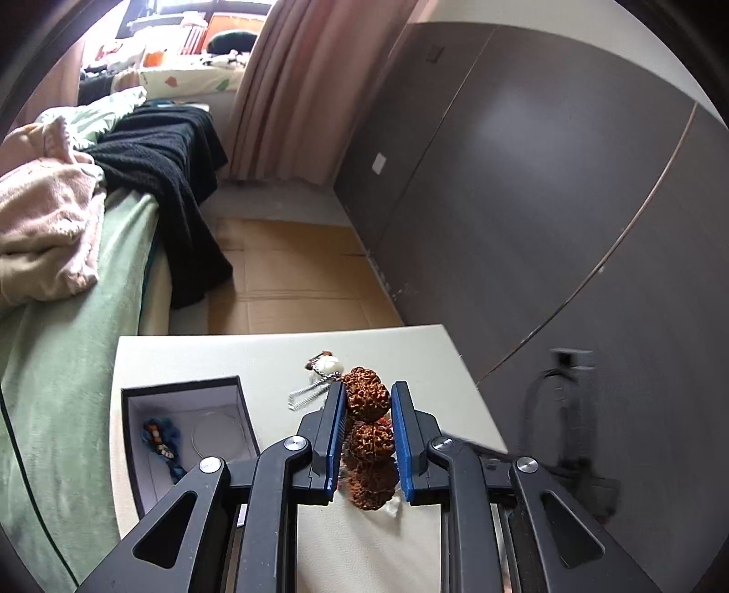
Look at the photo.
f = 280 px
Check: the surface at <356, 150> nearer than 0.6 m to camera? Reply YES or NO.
NO
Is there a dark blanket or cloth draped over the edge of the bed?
Yes, a dark cloth hangs over the side of the bed.
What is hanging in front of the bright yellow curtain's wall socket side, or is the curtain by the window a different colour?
The curtain is pinkish, not yellow.
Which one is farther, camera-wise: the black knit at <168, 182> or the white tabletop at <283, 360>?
the black knit
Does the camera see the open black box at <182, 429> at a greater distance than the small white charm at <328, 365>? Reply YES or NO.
NO
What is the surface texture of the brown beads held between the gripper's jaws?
The beads have a rough, deeply grooved and bumpy surface.
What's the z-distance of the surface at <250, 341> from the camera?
around 0.285 m
